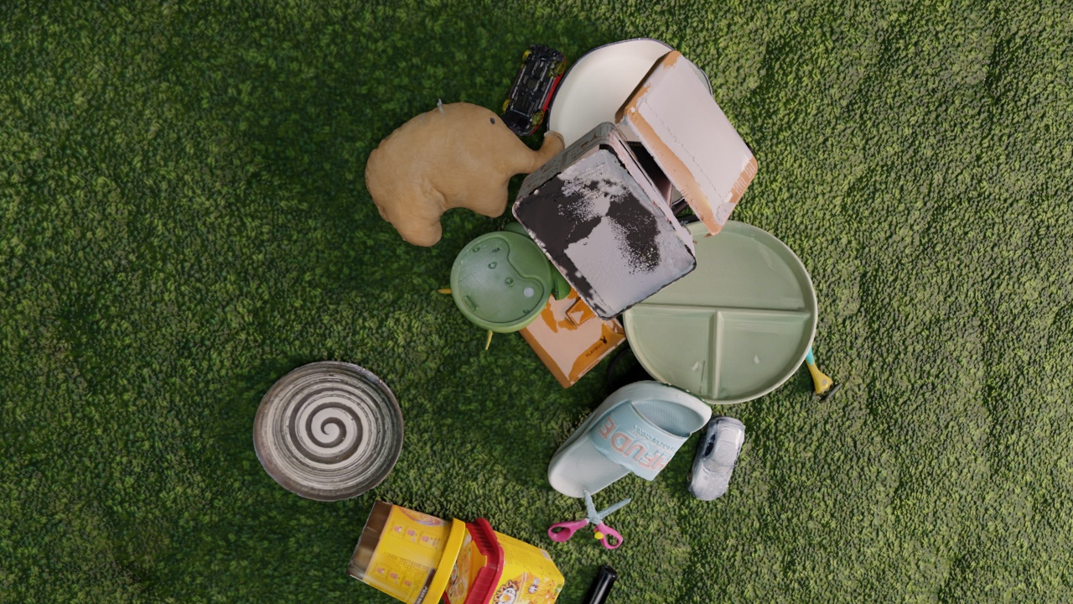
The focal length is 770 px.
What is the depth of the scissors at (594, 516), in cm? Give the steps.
Opposite edges: (549, 527), (623, 541)
Physical size parallel to the image plane ≈ 9.7 cm
Size in pixels = √((623 - 549)² + (541 - 527)²) = 75 px
Distance from the camera = focal length · physical size / size in pixels = 770 · 9.7 / 75 = 99.6 cm
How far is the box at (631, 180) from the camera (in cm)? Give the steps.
Opposite edges: (554, 267), (724, 113)
Physical size parallel to the image plane ≈ 24.9 cm
Size in pixels = √((724 - 554)² + (267 - 113)²) = 229 px
Distance from the camera = focal length · physical size / size in pixels = 770 · 24.9 / 229 = 83.7 cm
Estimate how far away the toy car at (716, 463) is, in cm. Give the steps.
Opposite edges: (730, 417), (701, 500)
Physical size parallel to the image plane ≈ 11.8 cm
Size in pixels = √((730 - 701)² + (500 - 417)²) = 88 px
Distance from the camera = focal length · physical size / size in pixels = 770 · 11.8 / 88 = 103.2 cm
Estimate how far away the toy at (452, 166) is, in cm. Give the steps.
Opposite edges: (398, 232), (559, 134)
Physical size parallel to the image plane ≈ 21.2 cm
Size in pixels = √((559 - 398)² + (232 - 134)²) = 188 px
Distance from the camera = focal length · physical size / size in pixels = 770 · 21.2 / 188 = 86.8 cm
